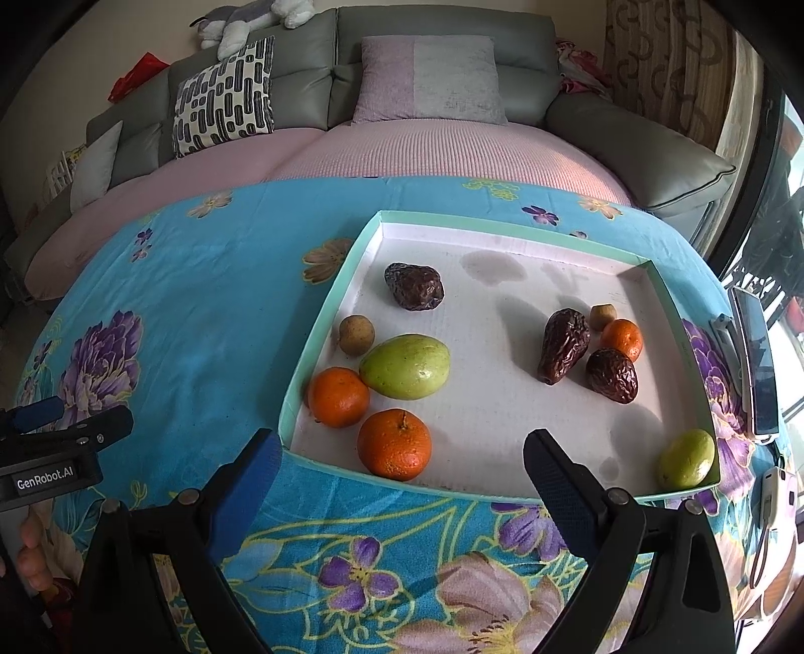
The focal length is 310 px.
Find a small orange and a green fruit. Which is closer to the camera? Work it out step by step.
Small orange: at (395, 445), depth ≈ 14.2 cm
Green fruit: at (408, 366), depth ≈ 16.9 cm
Compare the depths: 14.2 < 16.9
Answer: small orange
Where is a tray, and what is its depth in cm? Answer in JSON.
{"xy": [506, 277], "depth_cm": 25.5}
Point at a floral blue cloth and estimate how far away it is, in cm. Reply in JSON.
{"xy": [185, 323], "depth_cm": 24.0}
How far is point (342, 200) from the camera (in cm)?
35.8
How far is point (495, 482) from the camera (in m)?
0.158
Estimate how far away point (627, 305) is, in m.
0.234
